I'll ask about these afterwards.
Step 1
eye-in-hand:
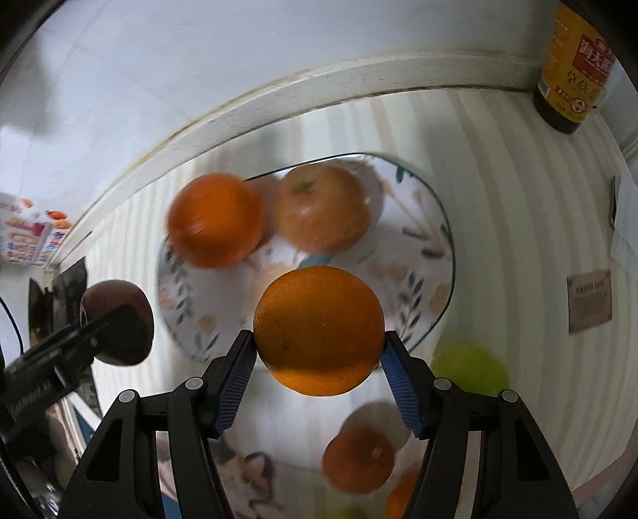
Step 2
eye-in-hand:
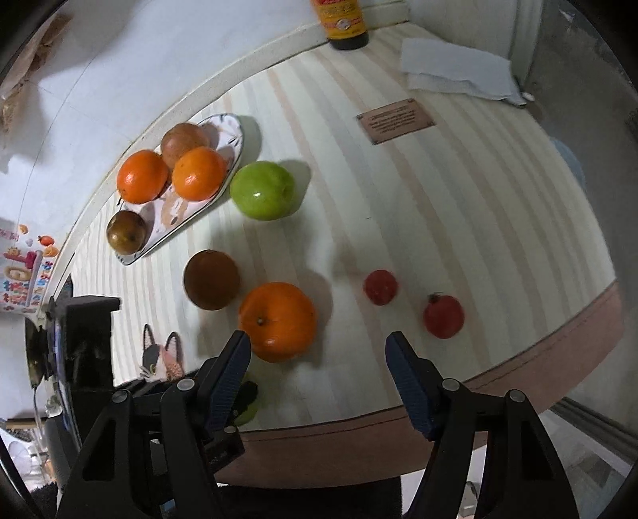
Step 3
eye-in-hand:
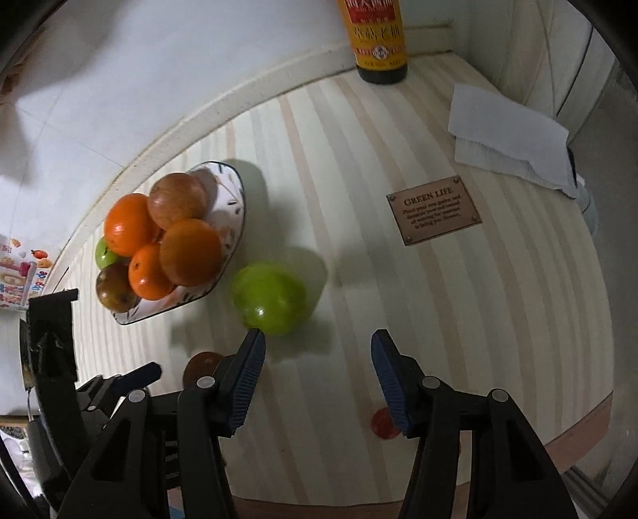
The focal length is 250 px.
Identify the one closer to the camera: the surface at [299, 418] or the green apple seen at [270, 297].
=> the green apple seen at [270, 297]
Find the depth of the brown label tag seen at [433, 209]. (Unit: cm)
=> about 18.3 cm
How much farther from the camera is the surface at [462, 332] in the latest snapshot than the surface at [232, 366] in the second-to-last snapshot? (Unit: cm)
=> 7.5 cm
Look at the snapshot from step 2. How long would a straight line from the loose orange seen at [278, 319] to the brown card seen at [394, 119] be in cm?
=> about 22.1 cm
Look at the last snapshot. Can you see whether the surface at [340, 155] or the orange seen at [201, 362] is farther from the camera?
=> the surface at [340, 155]
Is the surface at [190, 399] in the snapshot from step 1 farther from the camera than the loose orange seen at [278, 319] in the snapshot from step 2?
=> no
